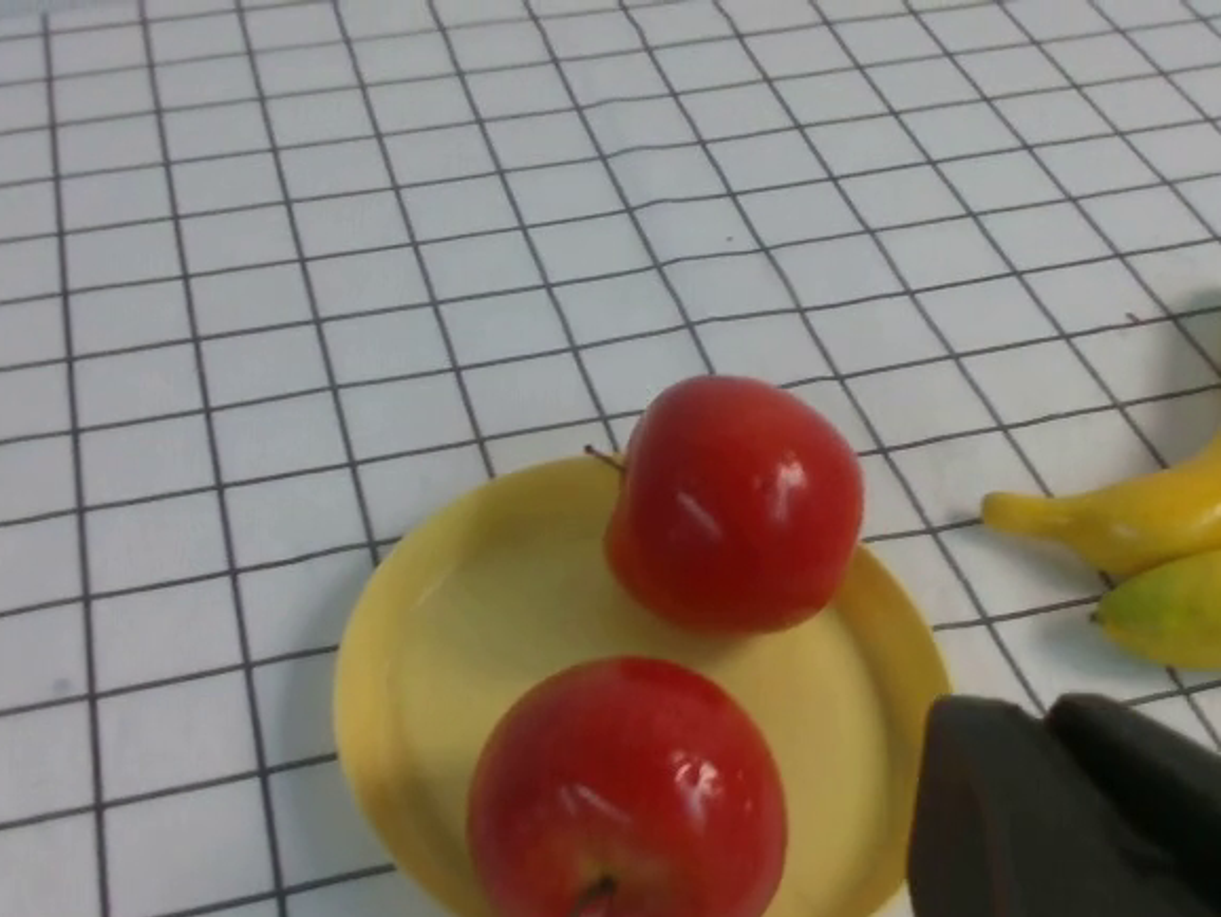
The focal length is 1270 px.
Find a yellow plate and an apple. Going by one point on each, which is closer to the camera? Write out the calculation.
Yellow plate: pixel (495, 596), depth ≈ 42.6 cm
Apple: pixel (626, 825), depth ≈ 29.7 cm
Comparison: 29.7 < 42.6
Closer to the camera: apple
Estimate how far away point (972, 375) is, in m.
0.488
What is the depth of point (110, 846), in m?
0.376
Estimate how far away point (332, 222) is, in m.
0.555
